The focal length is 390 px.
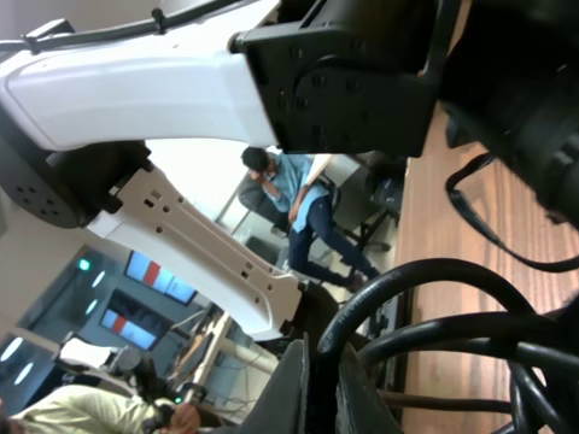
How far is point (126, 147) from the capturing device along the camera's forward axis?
32.9cm

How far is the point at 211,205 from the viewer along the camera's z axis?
3158mm

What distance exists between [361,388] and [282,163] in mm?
2495

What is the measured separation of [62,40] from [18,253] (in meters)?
4.008

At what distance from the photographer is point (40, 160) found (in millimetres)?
276

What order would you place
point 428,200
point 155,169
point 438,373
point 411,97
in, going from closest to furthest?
point 411,97
point 155,169
point 438,373
point 428,200

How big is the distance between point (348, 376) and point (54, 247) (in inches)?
165.31

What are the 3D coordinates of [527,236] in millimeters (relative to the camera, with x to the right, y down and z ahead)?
(238, 20, 370)

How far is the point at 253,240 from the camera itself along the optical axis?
303.9 cm

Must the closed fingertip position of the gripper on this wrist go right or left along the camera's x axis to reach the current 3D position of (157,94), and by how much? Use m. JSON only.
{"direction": "left", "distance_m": 0.074}

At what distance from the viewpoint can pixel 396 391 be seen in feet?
1.361

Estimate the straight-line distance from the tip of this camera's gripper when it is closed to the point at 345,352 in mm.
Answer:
14

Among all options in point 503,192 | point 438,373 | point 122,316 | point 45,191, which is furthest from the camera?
point 122,316

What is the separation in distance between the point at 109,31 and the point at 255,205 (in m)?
2.565

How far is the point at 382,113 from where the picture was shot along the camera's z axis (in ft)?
0.497

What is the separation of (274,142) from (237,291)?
208 millimetres

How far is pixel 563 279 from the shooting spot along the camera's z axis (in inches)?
12.10

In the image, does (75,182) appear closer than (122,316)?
Yes

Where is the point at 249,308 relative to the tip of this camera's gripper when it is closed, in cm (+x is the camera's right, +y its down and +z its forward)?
(-4.4, 5.0, 27.2)

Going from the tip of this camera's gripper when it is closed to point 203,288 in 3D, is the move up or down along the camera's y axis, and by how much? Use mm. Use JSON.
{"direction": "down", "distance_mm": 31}

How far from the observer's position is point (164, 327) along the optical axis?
81.64 inches

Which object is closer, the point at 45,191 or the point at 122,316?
the point at 45,191

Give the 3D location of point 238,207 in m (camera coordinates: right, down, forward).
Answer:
(-0.385, -0.070, 3.055)

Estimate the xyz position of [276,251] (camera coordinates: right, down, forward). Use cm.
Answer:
(-8.8, 26.1, 300.1)

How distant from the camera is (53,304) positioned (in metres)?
3.566

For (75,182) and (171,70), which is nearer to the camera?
(171,70)

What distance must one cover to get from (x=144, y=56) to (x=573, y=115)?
18.4cm
